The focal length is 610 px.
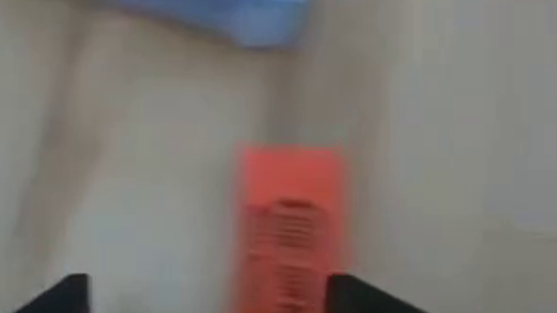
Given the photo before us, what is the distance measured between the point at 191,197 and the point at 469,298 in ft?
0.190

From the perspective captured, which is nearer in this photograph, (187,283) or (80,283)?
(80,283)

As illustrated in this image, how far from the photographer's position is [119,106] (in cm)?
13.4

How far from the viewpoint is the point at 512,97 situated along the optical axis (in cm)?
14.0

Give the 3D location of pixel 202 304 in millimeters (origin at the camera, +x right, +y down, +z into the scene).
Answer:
(-15, 30, 121)

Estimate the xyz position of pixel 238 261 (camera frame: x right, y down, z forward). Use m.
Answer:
(-0.008, 0.021, 0.124)

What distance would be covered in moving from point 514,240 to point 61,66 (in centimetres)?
10.3

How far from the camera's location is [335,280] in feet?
0.357

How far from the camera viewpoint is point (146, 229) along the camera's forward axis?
0.412 ft

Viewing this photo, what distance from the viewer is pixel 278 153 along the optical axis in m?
0.128

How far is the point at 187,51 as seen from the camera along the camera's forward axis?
140mm

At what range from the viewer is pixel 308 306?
120 millimetres

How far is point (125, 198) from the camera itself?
12.7cm

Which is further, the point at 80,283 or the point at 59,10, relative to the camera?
the point at 59,10

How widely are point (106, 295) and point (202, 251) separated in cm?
2.2

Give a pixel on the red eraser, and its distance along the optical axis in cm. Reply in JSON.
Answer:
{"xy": [289, 272], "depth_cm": 12.1}

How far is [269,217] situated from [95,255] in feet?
0.121

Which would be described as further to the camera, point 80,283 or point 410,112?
point 410,112
